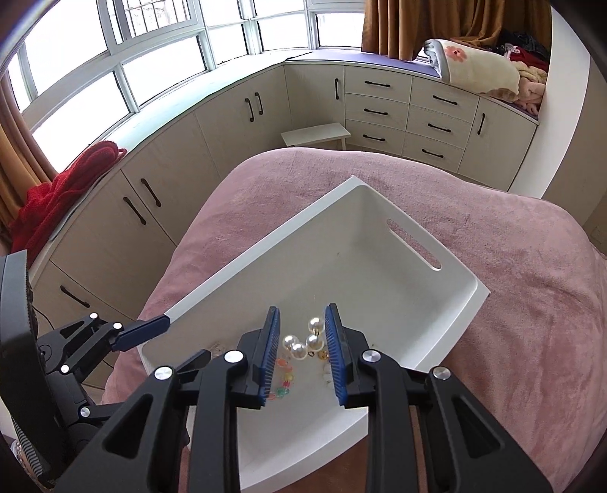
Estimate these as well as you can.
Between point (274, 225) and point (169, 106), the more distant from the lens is point (169, 106).
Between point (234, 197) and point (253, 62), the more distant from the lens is point (253, 62).
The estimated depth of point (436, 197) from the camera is 0.320 m.
